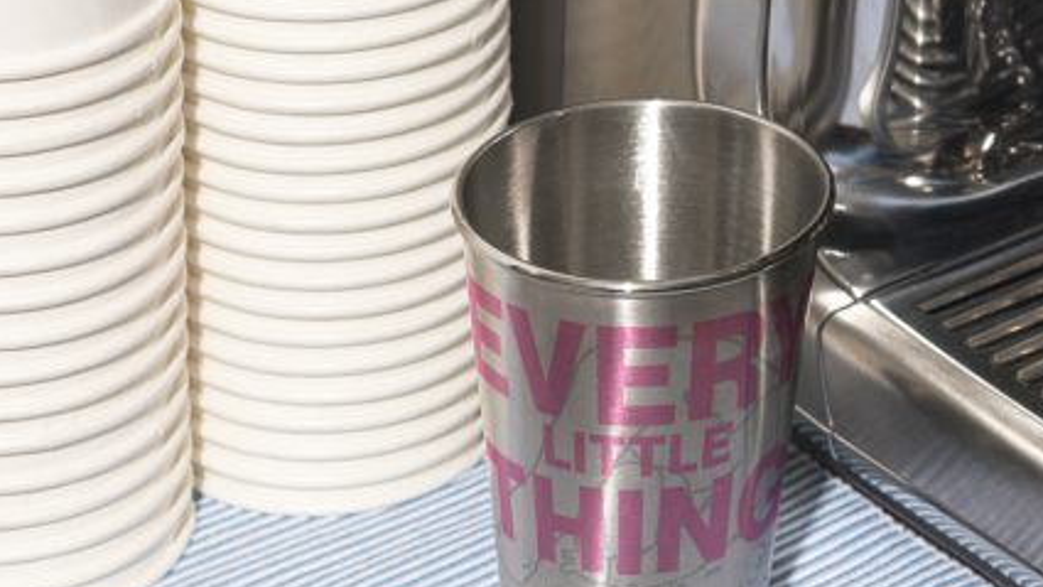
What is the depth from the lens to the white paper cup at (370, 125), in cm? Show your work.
Edges: (190, 125), (508, 121)
Physical size parallel to the image plane ≈ 7.6 cm
Size in the image = √((508 - 190)² + (125 - 121)²) = 318 px
Focal length ≈ 6040 px
Depth = focal length · physical size / size in the image = 6040 · 7.6 / 318 = 144.4 cm
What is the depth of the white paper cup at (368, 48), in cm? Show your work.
Edges: (190, 62), (509, 52)
Physical size parallel to the image plane ≈ 7.6 cm
Size in the image = √((509 - 190)² + (62 - 52)²) = 319 px
Depth = focal length · physical size / size in the image = 6040 · 7.6 / 319 = 143.9 cm
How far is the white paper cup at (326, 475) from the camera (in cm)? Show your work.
Edges: (201, 482), (480, 459)
Physical size parallel to the image plane ≈ 7.0 cm
Size in the image = √((480 - 201)² + (482 - 459)²) = 280 px
Depth = focal length · physical size / size in the image = 6040 · 7.0 / 280 = 151.0 cm
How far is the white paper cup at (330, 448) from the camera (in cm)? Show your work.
Edges: (202, 452), (480, 434)
Physical size parallel to the image plane ≈ 6.9 cm
Size in the image = √((480 - 202)² + (452 - 434)²) = 279 px
Depth = focal length · physical size / size in the image = 6040 · 6.9 / 279 = 149.4 cm
